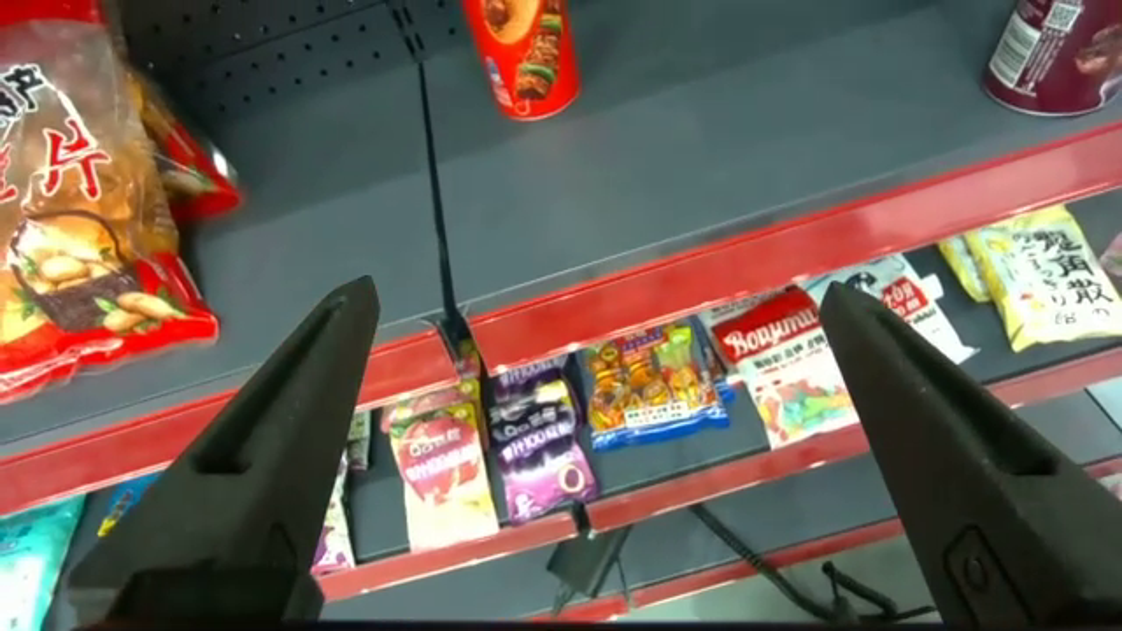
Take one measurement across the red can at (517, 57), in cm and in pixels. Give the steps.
Real size ≈ 6.4 cm
Edges: (482, 62), (574, 49)
Size in the image = √((574 - 482)² + (62 - 49)²) = 93 px
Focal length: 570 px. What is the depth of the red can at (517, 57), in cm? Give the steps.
Distance from the camera = focal length · real size / size in the image = 570 · 6.4 / 93 = 39.2 cm
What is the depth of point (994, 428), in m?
0.086
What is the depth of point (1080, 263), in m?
0.676
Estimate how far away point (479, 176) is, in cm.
39.3
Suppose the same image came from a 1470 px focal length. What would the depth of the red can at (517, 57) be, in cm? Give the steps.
Distance from the camera = focal length · real size / size in the image = 1470 · 6.4 / 93 = 101.2 cm
